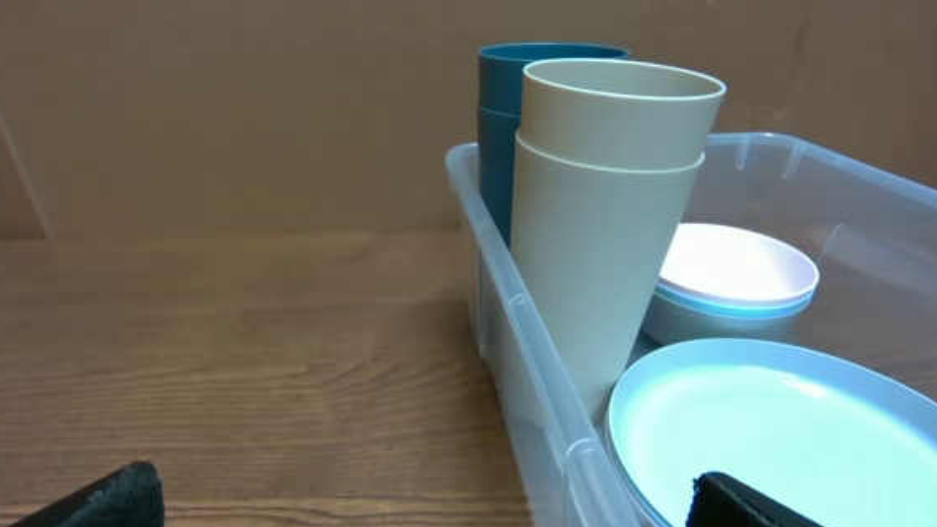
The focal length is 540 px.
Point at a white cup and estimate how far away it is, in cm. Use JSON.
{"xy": [618, 113], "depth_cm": 21.7}
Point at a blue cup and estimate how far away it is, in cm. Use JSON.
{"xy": [504, 58], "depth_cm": 30.6}
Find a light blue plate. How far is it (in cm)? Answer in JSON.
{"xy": [762, 411], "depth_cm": 32.2}
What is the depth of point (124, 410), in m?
0.36
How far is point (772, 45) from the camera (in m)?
0.53
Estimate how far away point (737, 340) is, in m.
0.35
